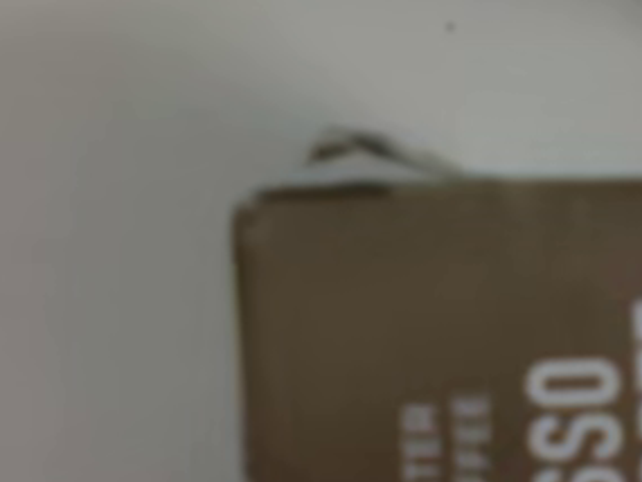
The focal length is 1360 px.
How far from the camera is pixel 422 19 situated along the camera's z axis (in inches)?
6.82

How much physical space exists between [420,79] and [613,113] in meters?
0.025

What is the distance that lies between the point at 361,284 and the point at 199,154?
0.099 meters

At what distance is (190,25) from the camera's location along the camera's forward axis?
0.179 meters

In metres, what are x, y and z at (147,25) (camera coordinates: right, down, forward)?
(-0.022, -0.028, 0.179)

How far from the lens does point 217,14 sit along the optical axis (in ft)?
0.584

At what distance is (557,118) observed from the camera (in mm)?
169

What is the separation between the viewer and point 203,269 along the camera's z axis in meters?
0.176

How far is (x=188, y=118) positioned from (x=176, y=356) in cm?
3.0

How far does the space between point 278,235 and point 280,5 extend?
0.099m

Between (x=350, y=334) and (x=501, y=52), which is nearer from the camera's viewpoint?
(x=350, y=334)

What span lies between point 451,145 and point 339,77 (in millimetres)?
17

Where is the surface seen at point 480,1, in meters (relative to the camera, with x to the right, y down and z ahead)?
(0.020, -0.030, 0.172)

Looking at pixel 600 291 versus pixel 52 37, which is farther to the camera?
pixel 52 37

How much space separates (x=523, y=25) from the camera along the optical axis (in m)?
0.171

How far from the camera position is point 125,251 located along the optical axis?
0.584ft

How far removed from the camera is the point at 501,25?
171 mm

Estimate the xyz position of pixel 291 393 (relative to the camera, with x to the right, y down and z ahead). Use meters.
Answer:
(-0.002, 0.009, 0.082)

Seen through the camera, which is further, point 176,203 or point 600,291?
point 176,203

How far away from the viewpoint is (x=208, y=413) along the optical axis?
6.88 inches
